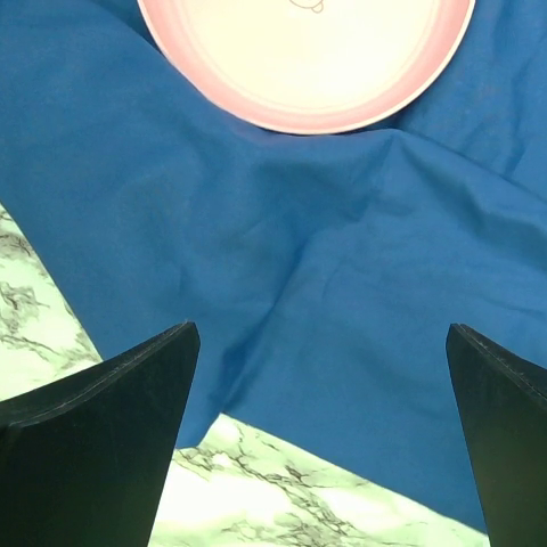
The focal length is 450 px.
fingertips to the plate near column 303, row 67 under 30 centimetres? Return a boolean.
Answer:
True
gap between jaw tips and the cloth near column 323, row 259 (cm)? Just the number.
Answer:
15.4
